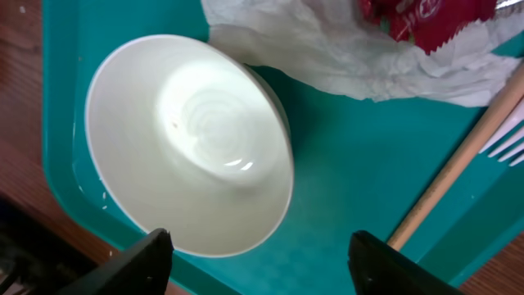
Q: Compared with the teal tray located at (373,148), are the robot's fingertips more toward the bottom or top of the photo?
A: Bottom.
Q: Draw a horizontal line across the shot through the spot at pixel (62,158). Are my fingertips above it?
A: No.
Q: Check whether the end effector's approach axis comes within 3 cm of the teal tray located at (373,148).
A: No.
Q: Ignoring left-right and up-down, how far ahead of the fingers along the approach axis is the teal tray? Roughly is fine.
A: Approx. 6 cm.
